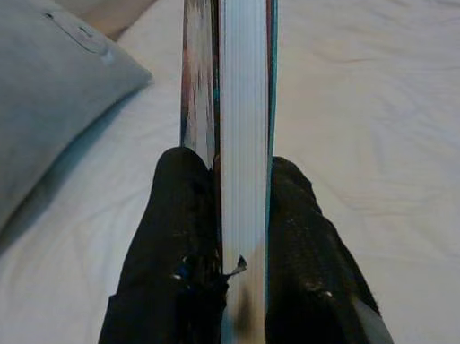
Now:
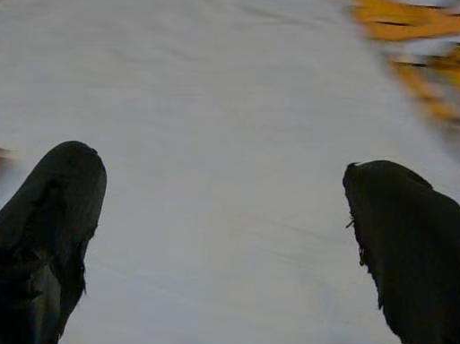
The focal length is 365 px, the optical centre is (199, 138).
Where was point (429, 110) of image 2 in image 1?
out of view
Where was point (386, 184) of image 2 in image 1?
on the gripper
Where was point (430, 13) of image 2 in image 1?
out of view
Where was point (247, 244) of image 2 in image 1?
out of view
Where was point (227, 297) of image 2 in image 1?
out of view
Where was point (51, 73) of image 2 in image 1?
hidden
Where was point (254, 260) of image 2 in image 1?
out of view
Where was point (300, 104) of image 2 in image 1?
out of view
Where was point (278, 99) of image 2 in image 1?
out of view
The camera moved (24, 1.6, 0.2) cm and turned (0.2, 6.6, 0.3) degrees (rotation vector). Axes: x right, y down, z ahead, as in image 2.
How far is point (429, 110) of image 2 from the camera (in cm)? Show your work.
In image 1: out of view, so can't triangulate
Estimated depth: about 36.0 cm
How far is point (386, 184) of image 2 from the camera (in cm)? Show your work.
In image 1: it moves with the camera, so can't triangulate
Estimated depth: about 8.5 cm
